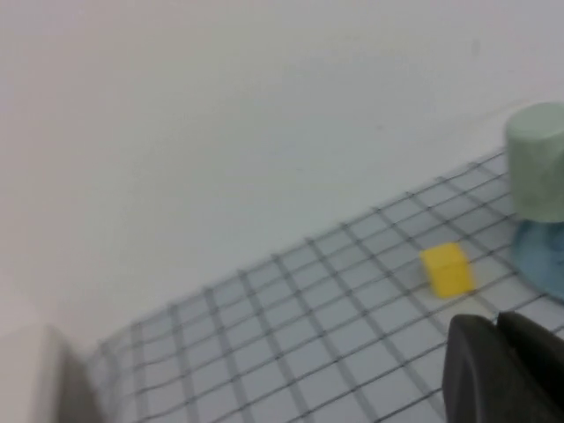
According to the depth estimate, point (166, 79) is 23.2 inches from the camera.
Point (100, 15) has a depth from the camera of 21.4 inches.
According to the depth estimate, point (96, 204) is 24.7 inches from the camera.
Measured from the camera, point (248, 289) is 26.4 inches away.
